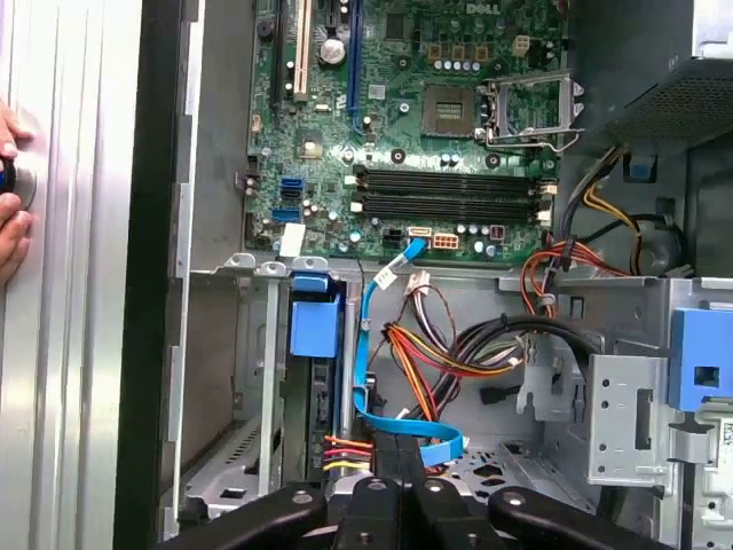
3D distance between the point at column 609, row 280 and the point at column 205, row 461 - 26.5 cm.
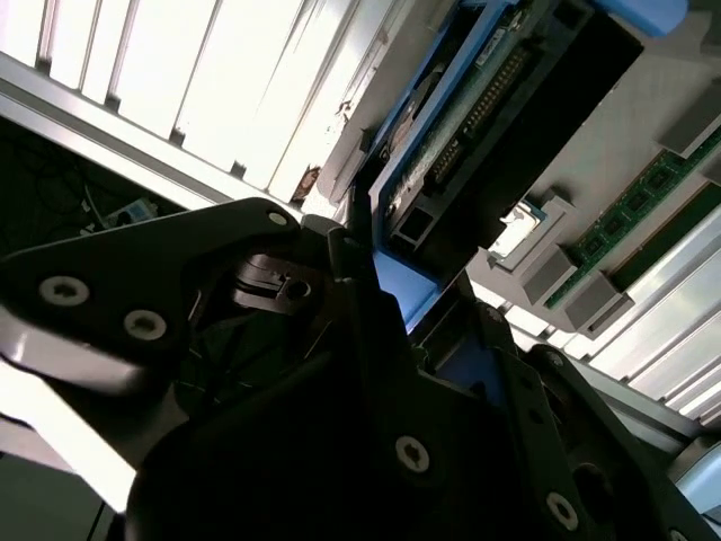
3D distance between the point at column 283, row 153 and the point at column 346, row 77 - 5.8 cm.
